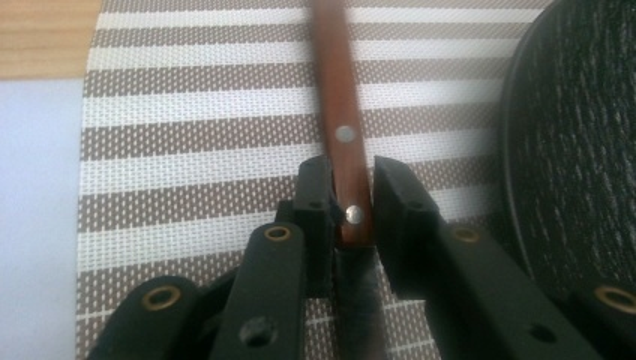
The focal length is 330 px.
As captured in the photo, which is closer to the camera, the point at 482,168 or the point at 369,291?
the point at 369,291

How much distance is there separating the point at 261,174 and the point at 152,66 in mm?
56

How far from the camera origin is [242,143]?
4.41 inches

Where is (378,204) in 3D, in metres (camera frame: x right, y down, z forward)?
(0.017, 0.007, 0.091)

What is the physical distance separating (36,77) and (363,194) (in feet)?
0.447

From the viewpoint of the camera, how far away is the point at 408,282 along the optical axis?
81 millimetres

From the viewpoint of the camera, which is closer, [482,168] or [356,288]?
[356,288]

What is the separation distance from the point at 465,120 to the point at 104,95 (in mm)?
133

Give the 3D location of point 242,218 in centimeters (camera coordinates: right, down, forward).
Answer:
(-2.4, 1.3, 10.5)

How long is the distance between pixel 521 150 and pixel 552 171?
1.6cm

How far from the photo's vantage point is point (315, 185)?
8.3 centimetres

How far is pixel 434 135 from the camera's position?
125mm

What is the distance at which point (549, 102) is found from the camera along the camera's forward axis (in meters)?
0.118

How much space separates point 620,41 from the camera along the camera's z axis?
0.134 metres

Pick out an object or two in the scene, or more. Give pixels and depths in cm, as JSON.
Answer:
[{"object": "reddish-brown riveted handle", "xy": [338, 98], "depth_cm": 10.9}]

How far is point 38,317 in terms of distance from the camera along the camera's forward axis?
8.8 centimetres

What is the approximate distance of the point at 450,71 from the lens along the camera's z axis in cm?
13.6

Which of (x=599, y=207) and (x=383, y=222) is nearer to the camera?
(x=383, y=222)
